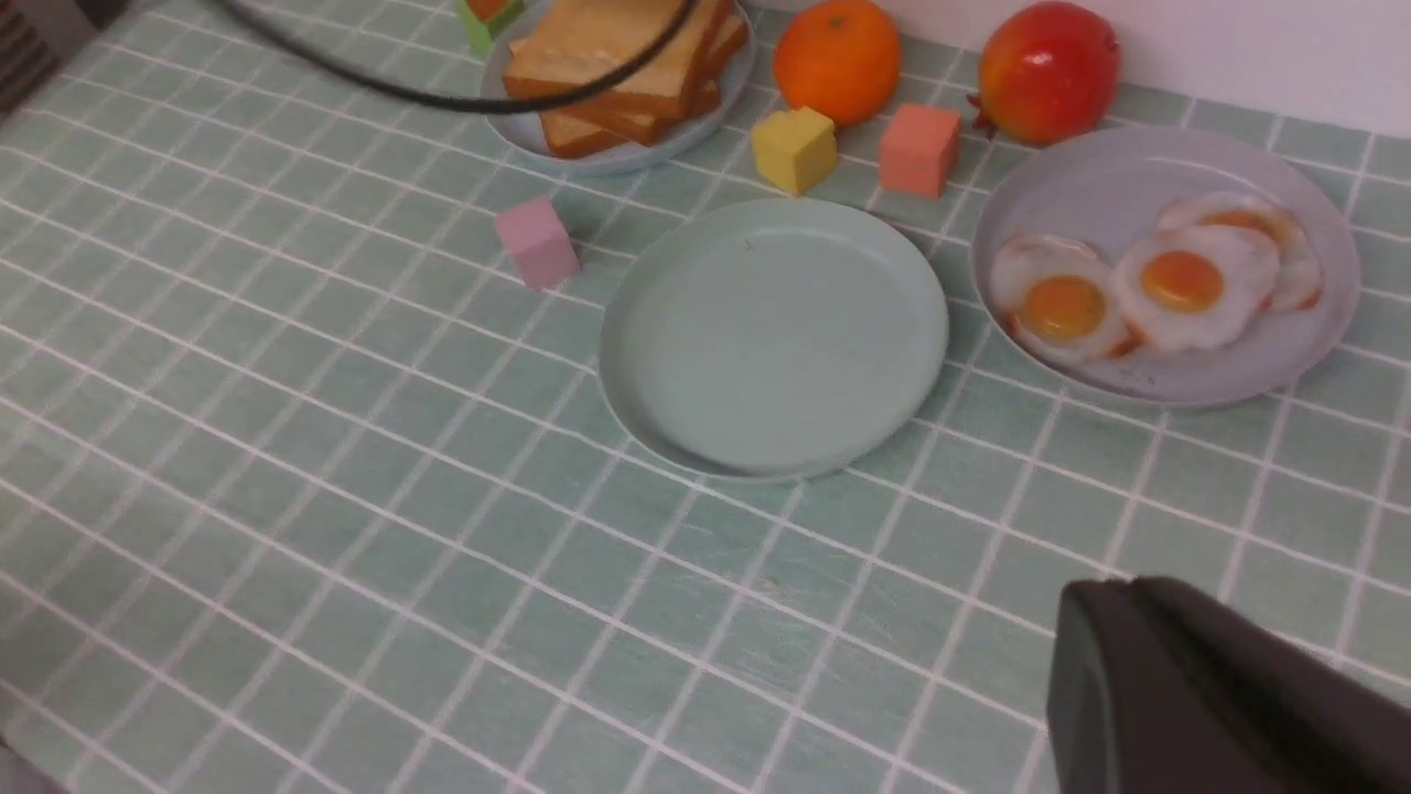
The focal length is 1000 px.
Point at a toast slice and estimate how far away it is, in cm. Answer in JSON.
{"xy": [590, 34], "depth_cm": 64.3}
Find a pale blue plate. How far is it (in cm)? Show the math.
Location: (776, 329)
Edges: (601, 339), (946, 339)
Apparent size = 946 - 601 = 345 px
Physical size: about 18.6 cm
Depth = focal length * physical size / apparent size = 1000 * 18.6 / 345 = 53.9 cm
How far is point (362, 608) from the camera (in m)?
0.498
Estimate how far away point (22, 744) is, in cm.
48.7
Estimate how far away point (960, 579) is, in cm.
45.8
